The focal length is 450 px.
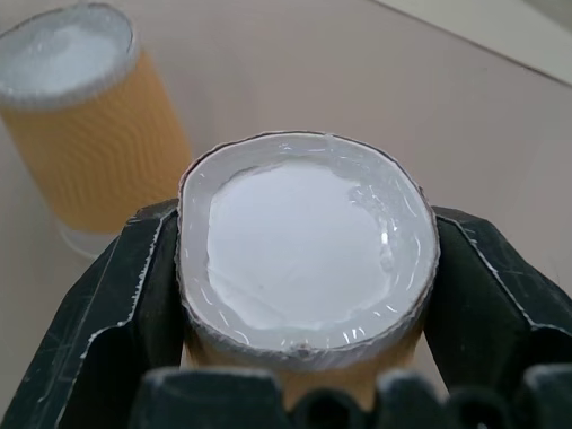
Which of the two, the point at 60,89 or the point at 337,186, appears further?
the point at 60,89

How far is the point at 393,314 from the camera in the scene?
2.94 inches

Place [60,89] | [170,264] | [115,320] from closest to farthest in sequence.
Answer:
[115,320] < [170,264] < [60,89]

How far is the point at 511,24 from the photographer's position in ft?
0.980

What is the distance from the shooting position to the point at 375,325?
7.3cm

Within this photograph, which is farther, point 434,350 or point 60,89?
point 60,89

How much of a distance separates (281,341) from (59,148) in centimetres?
11.3

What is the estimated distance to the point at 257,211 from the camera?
0.090 meters

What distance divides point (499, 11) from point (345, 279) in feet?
1.007

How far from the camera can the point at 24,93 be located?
132 millimetres

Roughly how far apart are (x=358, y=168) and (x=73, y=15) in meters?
0.128

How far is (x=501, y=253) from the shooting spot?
0.073m

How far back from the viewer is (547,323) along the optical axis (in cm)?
6.3

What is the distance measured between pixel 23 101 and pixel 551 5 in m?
0.336

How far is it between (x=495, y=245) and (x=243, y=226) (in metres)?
0.045

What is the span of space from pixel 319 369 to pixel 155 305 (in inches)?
1.07

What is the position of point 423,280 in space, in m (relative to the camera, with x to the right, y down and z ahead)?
(0.024, 0.011, 0.078)

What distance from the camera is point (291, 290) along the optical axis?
79 mm

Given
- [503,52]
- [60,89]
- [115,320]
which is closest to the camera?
[115,320]

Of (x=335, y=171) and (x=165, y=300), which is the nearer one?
(x=165, y=300)

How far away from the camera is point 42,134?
13.9 centimetres

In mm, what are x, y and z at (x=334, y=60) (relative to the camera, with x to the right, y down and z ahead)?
(30, -96, 274)

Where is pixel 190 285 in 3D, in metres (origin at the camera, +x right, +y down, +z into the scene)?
(-0.017, 0.012, 0.077)
